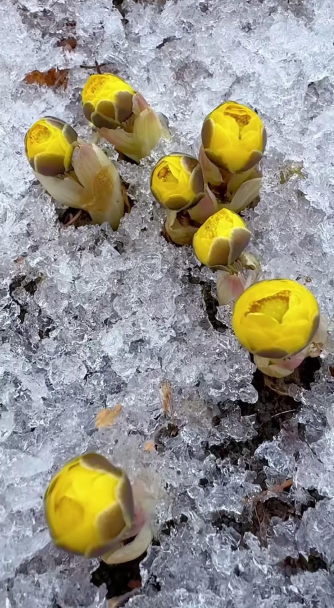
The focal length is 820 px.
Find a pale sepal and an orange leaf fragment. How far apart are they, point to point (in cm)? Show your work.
Pale sepal: at (62, 189), depth ≈ 32.0 cm
Orange leaf fragment: at (48, 78), depth ≈ 37.5 cm
Gap across the image ≈ 6.0 cm
Depth gap = 37.5 - 32.0 = 5.5 cm
Total distance = √(gap across the image² + depth gap²) = √(6.0² + 5.5²) = 8.1 cm
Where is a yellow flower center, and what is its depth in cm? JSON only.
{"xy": [272, 305], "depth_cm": 25.8}
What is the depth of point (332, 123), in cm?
35.5
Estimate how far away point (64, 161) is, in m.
0.30
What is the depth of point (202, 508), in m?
0.30
